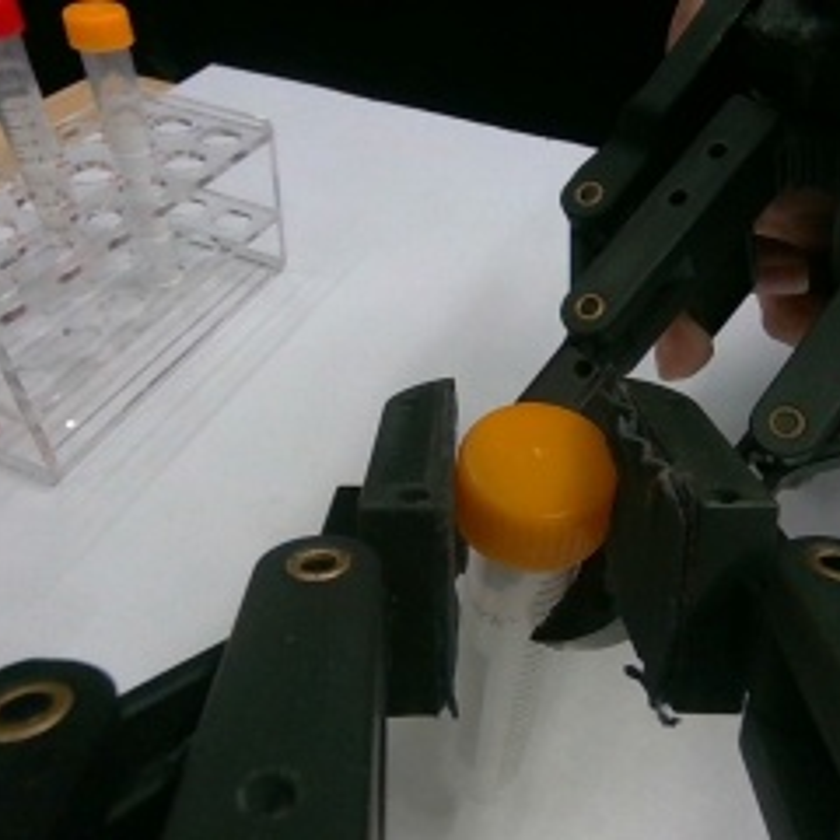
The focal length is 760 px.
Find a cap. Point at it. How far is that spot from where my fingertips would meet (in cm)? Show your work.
Where the fingertips would meet: pixel (526, 471), depth ≈ 11.4 cm
Cap: pixel (537, 470), depth ≈ 9.4 cm
Forward = object depth − fingertip depth = 9.4 − 11.4 = -2.0 cm
Right of the fingertips ≈ 0.0 cm
Down from the fingertips ≈ -0.1 cm
Total distance = √(forward² + right² + down²) = √((-2.0)² + 0.0² + (-0.1)²) = 2.0 cm
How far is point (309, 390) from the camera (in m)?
0.309
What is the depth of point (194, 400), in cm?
30.0
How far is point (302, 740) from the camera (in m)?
0.051
